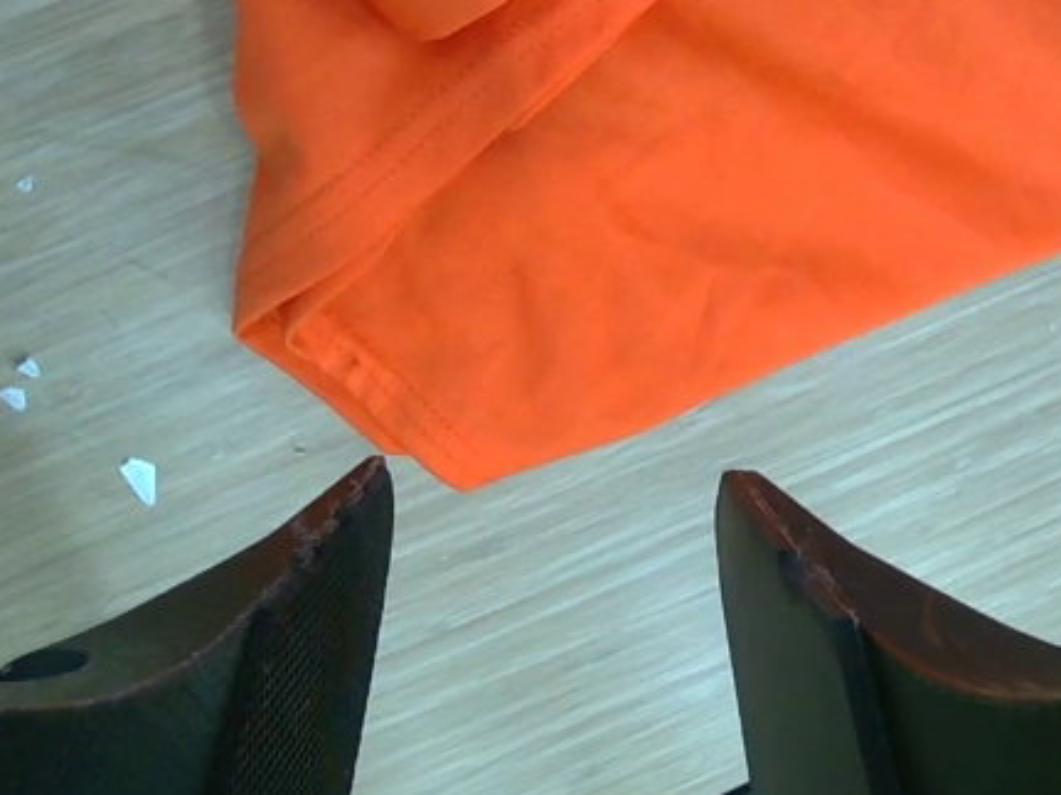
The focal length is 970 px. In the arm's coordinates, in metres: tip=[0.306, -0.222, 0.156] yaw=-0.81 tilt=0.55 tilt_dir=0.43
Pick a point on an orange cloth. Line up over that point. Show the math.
Orange cloth: at (648, 79)
Spot straight below the gripper: (472, 263)
Gap right in the image ~ 0.050 m
Gap up in the image ~ 0.049 m
Image right, in the arm's axes = (cos(yaw), sin(yaw)) = (cos(-0.81), sin(-0.81)) = (0.689, -0.724)
Image up, in the arm's axes = (-sin(yaw), cos(yaw)) = (0.724, 0.689)
Move = gap right * image right + gap up * image up = 0.050 * (0.689, -0.724) + 0.049 * (0.724, 0.689) = (0.070, -0.002) m
New position = tip + move = (0.306, -0.222) + (0.070, -0.002) = (0.376, -0.224) m
Distance to move = sqrt(0.070**2 + (-0.002)**2) = 0.070 m
Lined up before the move (within 0.02 m)? 0.070 >= 0.02, so no
